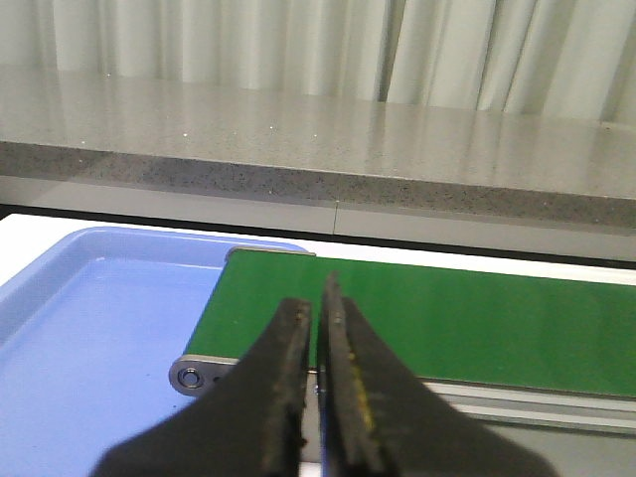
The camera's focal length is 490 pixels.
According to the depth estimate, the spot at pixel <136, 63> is 45 in from the camera.
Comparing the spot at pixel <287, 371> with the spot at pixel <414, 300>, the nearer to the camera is the spot at pixel <287, 371>.
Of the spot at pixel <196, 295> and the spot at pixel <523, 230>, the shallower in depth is the spot at pixel <196, 295>.
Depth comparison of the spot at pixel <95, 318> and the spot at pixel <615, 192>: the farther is the spot at pixel <615, 192>.
